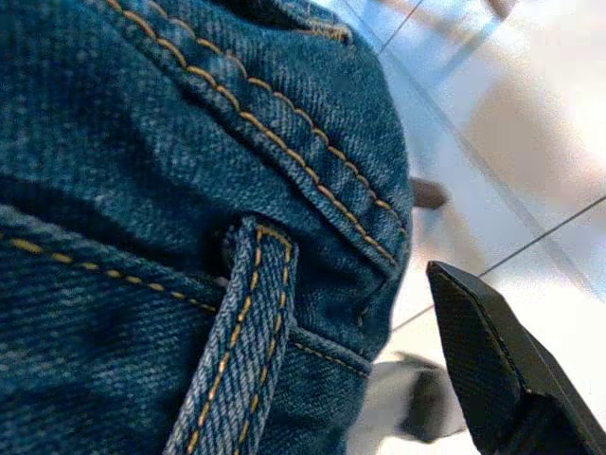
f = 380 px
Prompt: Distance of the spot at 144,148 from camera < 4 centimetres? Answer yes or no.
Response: no

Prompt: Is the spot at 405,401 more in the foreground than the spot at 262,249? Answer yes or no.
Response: no

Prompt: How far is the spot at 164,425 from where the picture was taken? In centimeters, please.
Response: 6.8

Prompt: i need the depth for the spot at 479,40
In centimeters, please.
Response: 79.6

